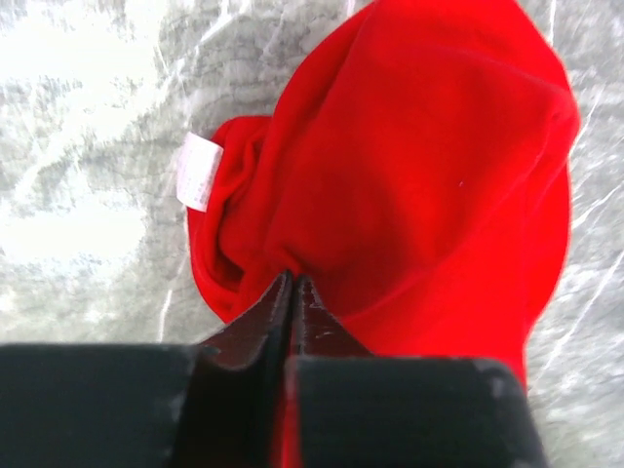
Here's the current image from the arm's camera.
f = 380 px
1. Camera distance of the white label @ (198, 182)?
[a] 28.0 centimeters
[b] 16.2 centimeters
b
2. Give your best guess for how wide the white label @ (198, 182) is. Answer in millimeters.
16 millimeters
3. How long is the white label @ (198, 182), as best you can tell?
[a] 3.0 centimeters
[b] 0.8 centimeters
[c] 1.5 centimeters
a
